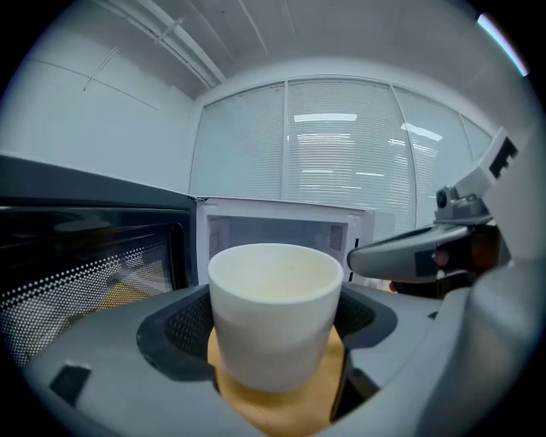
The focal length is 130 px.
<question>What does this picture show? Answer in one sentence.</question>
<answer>A gripper's wide-angle camera view shows a plain white cup between its jaws, with an open microwave-like appliance and windows with blinds behind it.</answer>
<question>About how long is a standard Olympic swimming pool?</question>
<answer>50 metres</answer>
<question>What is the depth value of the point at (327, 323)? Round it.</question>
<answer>Roughly 3 inches.</answer>
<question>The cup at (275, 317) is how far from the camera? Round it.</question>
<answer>Roughly 2 inches.</answer>
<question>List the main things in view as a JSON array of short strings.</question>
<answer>["white cup", "gripper jaws", "open microwave-like appliance", "windows with blinds", "ceiling light", "grey and white robot part"]</answer>
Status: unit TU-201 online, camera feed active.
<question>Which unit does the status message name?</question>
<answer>TU-201</answer>
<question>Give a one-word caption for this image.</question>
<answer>Gripping</answer>
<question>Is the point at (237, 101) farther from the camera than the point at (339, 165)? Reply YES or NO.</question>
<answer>YES.</answer>
